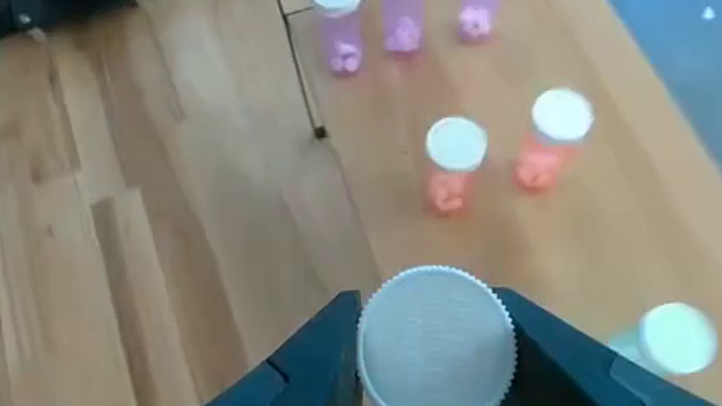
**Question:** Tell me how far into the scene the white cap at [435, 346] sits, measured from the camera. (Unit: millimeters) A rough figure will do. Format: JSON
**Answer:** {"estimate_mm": 86}

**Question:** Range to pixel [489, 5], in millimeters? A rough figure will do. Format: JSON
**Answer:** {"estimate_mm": 310}

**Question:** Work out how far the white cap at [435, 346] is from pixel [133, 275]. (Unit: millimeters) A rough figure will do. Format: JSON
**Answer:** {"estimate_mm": 404}

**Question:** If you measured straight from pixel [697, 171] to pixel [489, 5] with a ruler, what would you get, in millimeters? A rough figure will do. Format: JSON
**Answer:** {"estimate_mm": 147}

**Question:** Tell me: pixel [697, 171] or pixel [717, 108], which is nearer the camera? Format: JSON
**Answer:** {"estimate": "pixel [697, 171]"}

